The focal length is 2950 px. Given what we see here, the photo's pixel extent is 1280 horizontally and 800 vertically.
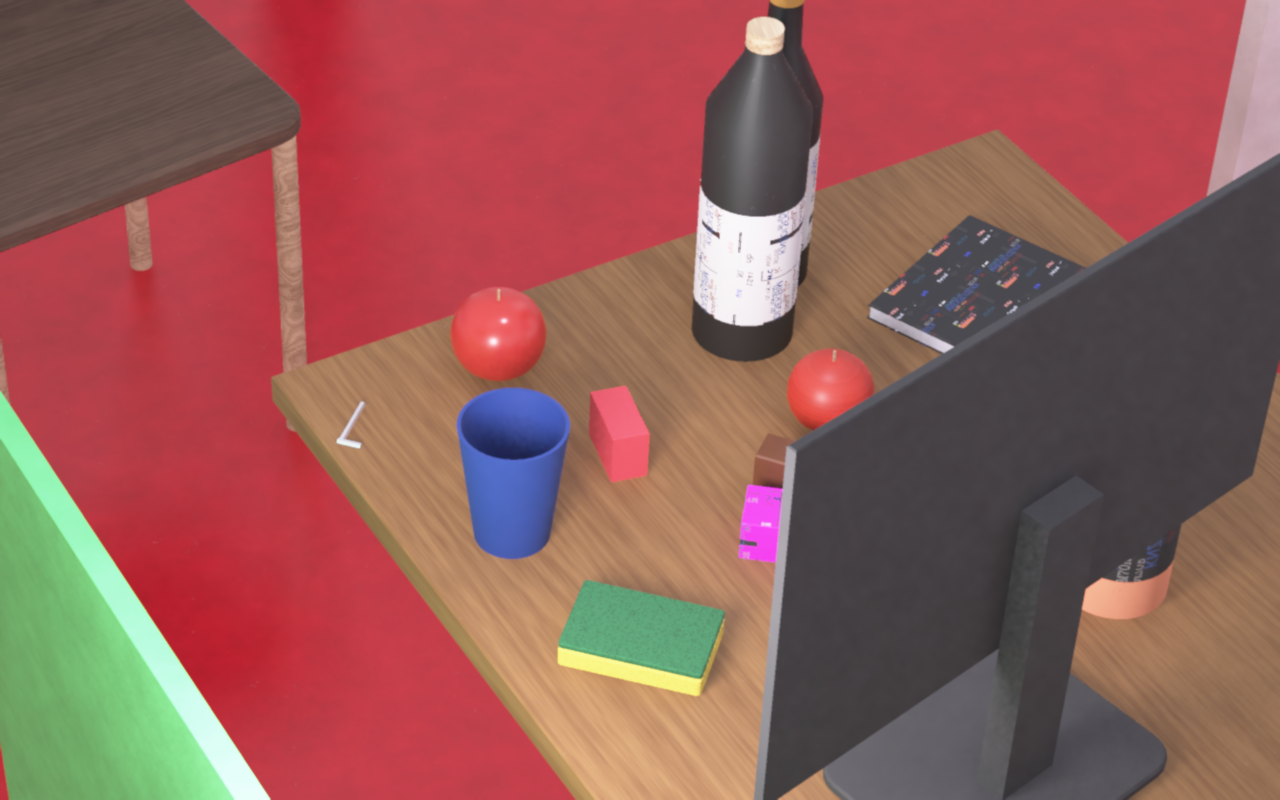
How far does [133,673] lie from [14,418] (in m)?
0.26

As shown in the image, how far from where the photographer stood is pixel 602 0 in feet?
14.15

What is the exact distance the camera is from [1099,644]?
2276 millimetres

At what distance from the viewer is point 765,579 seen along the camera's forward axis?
2316 mm

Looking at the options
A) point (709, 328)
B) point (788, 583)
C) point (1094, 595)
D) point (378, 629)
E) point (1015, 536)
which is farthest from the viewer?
point (378, 629)

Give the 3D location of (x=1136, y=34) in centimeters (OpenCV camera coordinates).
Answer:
(72.4, -53.3, 429.8)

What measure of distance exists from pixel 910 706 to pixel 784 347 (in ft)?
1.90

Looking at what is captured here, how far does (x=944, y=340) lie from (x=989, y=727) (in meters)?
0.51

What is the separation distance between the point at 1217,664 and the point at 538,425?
557mm

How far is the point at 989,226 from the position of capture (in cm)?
265.0

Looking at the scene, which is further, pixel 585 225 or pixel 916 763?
pixel 585 225

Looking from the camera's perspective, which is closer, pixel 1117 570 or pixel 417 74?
pixel 1117 570

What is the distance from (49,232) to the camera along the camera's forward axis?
10.302 ft

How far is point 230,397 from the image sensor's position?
3.61 m

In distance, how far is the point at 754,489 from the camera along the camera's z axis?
233.9cm

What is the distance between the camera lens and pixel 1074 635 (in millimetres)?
2074

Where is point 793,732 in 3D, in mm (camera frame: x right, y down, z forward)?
(100, 216, 1916)
